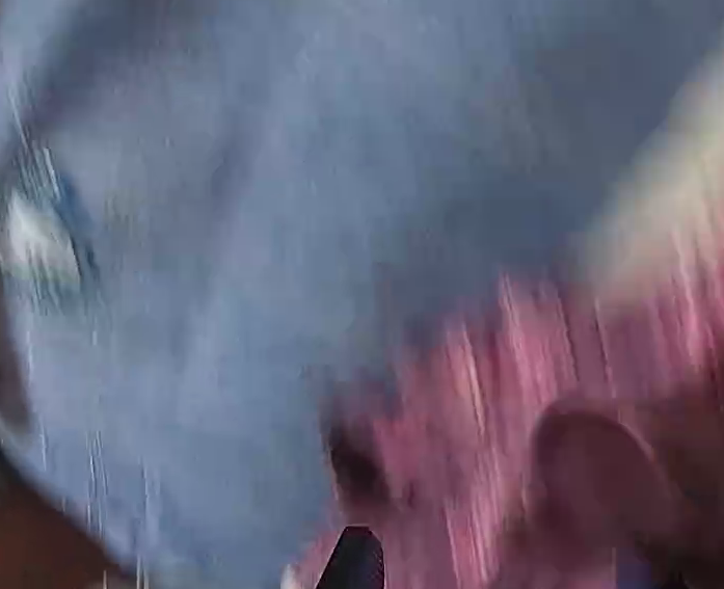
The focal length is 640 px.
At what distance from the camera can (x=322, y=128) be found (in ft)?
0.971

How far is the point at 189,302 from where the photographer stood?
43.4 cm

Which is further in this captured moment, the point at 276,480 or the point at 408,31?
the point at 276,480

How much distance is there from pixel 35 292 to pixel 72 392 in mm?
127

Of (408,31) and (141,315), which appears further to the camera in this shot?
(141,315)

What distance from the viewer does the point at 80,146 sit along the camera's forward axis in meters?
0.373

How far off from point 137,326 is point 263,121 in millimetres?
235

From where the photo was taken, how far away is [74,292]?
1.583 ft

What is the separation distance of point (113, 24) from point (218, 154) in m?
0.094

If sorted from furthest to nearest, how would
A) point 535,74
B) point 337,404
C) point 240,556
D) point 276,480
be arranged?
point 240,556 > point 276,480 > point 337,404 > point 535,74

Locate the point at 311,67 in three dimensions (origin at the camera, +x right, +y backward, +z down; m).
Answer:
(-0.026, -0.276, -0.101)

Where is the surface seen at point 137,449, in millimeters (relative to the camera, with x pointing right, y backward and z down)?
(-228, -603, 146)

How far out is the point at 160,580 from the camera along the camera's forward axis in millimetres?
784

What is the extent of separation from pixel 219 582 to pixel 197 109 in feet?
1.990

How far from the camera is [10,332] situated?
1.866ft

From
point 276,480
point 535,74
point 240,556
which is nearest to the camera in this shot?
point 535,74

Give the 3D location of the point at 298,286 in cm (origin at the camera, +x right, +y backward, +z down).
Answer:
(-3.7, -37.6, -0.5)

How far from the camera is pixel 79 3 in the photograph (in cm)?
29.4

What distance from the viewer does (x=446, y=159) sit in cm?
27.5

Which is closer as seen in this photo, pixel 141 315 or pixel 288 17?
pixel 288 17

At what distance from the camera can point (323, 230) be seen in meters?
0.340

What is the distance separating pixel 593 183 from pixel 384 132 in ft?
0.309

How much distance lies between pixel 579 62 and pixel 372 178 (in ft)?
0.382
